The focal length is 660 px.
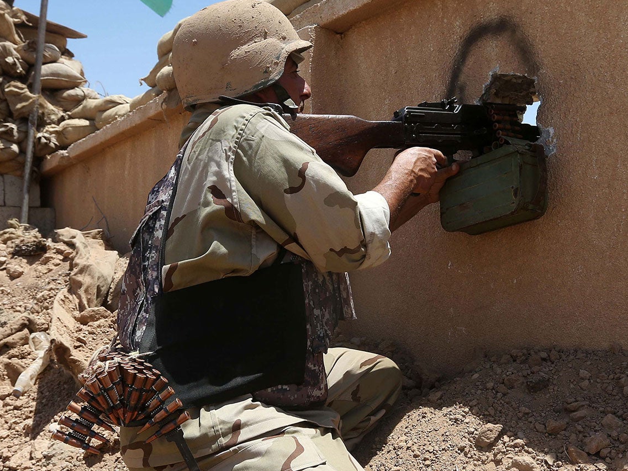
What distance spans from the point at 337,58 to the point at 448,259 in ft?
3.88

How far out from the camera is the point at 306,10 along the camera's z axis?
10.5ft

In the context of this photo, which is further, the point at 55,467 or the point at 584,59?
the point at 55,467

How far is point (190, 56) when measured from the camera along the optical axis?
2.14 metres

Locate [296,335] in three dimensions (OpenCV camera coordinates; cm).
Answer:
(-5, 29, 186)

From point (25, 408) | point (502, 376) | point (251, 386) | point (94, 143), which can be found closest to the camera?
point (251, 386)

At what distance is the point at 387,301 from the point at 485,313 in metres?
0.50

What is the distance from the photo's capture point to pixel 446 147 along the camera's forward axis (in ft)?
7.43

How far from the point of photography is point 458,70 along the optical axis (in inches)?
101

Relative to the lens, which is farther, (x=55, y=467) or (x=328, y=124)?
(x=55, y=467)

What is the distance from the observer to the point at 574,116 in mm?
2187

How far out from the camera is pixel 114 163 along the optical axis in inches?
221

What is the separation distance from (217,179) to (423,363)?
1254 millimetres

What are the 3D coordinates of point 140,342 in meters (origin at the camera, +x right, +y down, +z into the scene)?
(-0.48, 0.29, 1.78)

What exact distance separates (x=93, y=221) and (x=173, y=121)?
199cm

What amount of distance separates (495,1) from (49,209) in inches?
228

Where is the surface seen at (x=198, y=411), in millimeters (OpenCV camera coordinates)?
(-304, 461, 1693)

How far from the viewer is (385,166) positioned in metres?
2.83

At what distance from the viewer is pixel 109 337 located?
3.51 metres

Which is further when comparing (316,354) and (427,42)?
(427,42)

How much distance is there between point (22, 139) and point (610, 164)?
612 cm

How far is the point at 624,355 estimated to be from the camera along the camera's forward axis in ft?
6.55

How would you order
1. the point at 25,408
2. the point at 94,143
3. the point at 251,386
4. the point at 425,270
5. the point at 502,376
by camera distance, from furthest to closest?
the point at 94,143
the point at 25,408
the point at 425,270
the point at 502,376
the point at 251,386
